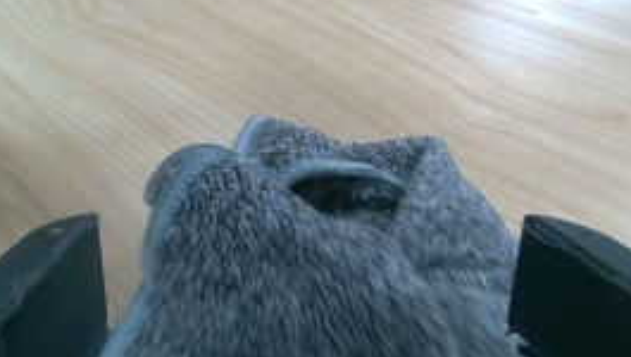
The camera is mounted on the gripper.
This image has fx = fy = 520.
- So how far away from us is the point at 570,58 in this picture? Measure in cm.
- 27.6 centimetres
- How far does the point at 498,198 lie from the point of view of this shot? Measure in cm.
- 21.1 centimetres
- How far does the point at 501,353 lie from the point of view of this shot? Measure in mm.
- 97 millimetres
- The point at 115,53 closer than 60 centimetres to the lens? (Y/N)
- Y
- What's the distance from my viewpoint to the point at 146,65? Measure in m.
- 0.287 metres
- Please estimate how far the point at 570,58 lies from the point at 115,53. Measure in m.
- 0.245 metres
